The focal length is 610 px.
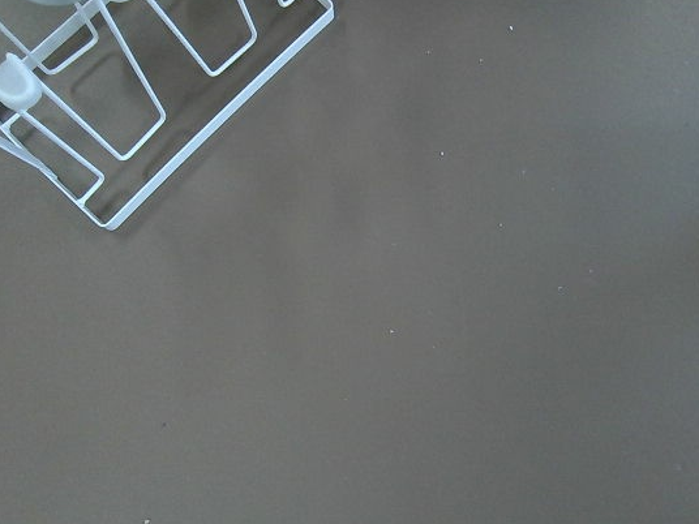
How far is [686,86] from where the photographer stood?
17.26 inches

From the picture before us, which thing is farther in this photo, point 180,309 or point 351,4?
point 351,4

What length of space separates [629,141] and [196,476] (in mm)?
381

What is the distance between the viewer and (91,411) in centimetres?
41.0

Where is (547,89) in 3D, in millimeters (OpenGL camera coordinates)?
(145, 127, -439)

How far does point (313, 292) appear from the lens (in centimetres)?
42.0

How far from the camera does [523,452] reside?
404 millimetres

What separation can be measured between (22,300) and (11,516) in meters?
0.14

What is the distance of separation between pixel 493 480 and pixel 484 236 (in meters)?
0.17

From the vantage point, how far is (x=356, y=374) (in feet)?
1.35

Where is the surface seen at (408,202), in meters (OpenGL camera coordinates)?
(0.042, 0.042, -0.428)

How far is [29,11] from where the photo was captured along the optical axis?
448 millimetres

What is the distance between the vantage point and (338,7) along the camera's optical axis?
44.9 centimetres

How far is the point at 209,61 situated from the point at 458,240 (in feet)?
0.72

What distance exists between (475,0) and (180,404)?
1.178ft

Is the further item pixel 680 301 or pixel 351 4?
pixel 351 4

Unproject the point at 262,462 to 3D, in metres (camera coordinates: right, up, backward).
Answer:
(-0.057, -0.133, -0.405)

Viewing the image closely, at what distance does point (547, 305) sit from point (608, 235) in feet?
0.22

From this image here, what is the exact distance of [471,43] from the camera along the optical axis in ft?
1.46

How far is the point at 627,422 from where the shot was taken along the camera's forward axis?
0.41 meters
